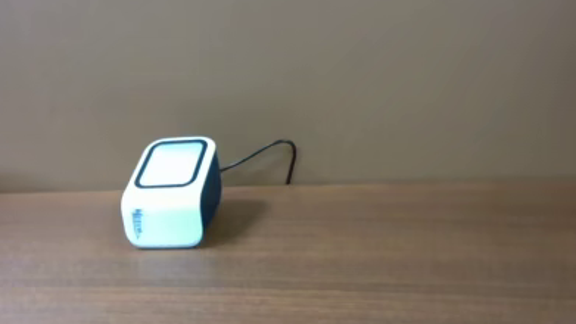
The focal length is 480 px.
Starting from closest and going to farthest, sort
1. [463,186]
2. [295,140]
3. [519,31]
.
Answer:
[519,31] < [463,186] < [295,140]

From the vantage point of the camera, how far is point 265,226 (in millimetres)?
549

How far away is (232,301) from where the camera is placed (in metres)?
0.423

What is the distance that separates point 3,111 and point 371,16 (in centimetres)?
52.5

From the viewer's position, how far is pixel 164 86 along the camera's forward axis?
637mm

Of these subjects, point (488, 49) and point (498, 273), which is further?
point (488, 49)

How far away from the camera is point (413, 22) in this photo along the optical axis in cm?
54.8

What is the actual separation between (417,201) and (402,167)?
7.0 centimetres

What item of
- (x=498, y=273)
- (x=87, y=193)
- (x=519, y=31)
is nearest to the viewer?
(x=498, y=273)

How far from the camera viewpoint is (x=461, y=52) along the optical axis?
1.803 feet

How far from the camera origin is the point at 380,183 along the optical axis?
0.629 metres

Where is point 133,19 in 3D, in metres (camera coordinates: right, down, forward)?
(-0.189, -0.173, 0.611)

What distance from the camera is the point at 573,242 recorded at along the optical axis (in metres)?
0.441

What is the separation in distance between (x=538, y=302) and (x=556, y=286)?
0.100 ft

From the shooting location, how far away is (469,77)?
55.8 centimetres

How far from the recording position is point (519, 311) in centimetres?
36.1

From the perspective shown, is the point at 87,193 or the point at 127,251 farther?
the point at 87,193

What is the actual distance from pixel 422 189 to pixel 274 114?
210 millimetres

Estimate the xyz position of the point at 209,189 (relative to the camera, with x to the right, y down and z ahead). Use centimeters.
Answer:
(-8.7, 3.1, 54.2)

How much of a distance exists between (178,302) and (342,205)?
231 mm

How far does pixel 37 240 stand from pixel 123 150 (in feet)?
0.546

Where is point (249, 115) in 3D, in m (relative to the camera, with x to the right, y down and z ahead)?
(-0.049, -0.059, 0.631)

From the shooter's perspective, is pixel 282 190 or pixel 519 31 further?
pixel 282 190
